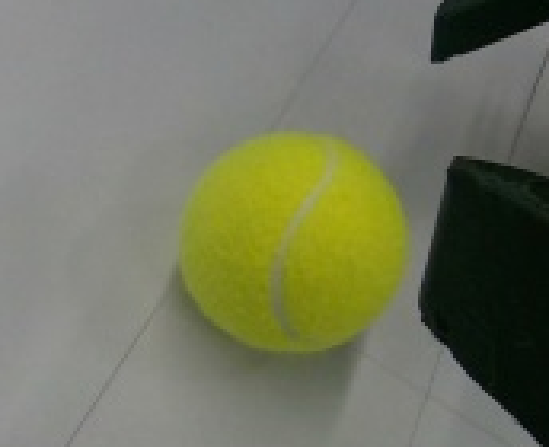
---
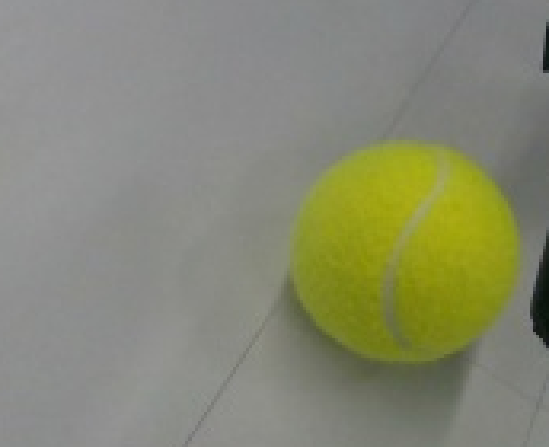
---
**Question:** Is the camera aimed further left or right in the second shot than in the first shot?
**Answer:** left

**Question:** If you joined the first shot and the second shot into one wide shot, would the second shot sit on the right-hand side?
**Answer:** no

